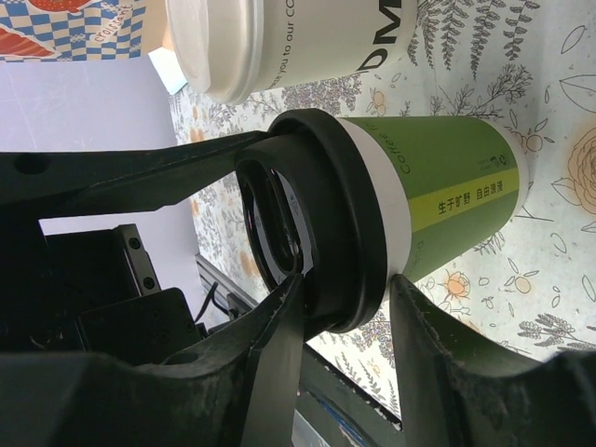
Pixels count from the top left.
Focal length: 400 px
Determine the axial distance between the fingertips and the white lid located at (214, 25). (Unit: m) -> about 0.084 meters
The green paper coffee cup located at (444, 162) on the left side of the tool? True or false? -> false
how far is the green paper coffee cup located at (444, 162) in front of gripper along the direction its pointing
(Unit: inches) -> about 1.5 inches
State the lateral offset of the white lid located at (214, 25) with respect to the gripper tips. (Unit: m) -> left by 0.054 meters
